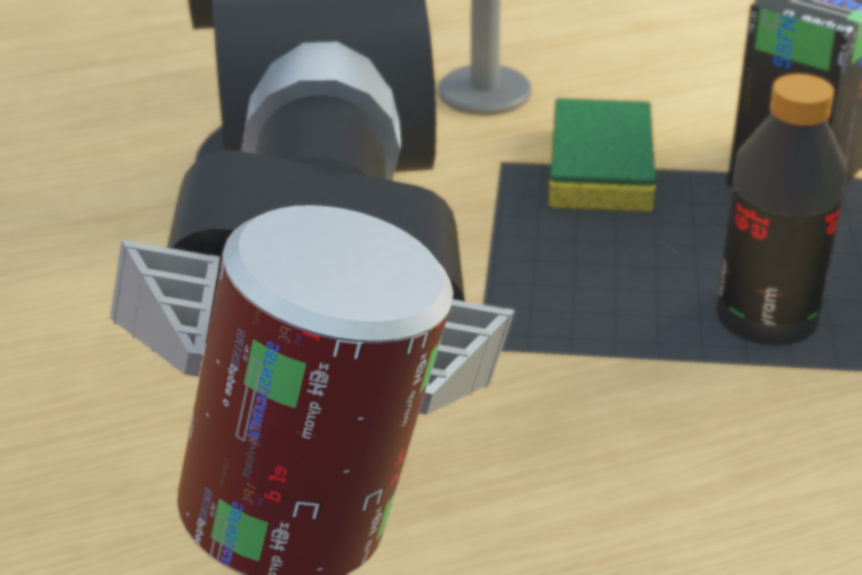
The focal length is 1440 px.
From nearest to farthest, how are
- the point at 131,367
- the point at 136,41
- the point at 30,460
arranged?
1. the point at 30,460
2. the point at 131,367
3. the point at 136,41

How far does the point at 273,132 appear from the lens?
604mm

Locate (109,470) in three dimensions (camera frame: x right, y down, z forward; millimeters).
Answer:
(-164, 93, 734)

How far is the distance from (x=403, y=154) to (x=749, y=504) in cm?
24.1

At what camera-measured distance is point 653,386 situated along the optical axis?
78.1 cm

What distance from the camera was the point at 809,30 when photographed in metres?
0.849

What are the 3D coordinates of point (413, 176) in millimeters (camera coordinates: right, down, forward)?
(-12, -74, 956)

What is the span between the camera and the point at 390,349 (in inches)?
17.14

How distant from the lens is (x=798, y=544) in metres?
0.688

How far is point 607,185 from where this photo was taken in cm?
90.8

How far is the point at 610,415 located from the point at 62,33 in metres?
0.595

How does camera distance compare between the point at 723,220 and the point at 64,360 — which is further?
the point at 723,220

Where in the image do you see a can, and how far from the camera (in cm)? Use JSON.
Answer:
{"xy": [309, 390], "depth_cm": 43.8}

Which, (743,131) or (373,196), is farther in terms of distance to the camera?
(743,131)

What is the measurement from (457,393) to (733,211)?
12.50 inches

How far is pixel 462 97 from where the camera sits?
1025 mm

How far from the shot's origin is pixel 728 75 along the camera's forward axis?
106.2 centimetres

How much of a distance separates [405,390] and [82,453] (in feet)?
1.127
